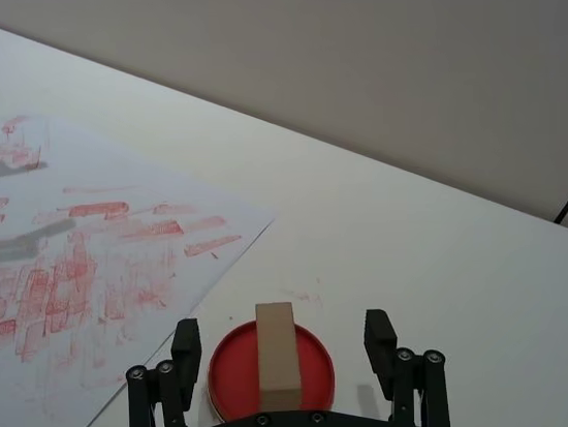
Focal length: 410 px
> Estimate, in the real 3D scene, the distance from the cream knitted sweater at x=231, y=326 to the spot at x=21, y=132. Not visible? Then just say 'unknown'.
unknown
> Estimate the distance between the camera and the spot at x=470, y=8.
~31.8 cm
> So how far away from us is the white table at x=459, y=254 in this picture? Not visible? Then just say 'unknown'.
~29.5 cm
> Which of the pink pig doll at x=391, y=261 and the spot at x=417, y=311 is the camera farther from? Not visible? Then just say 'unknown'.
unknown
> From where this photo was taken, how far away is the spot at x=430, y=101?
~36.2 cm
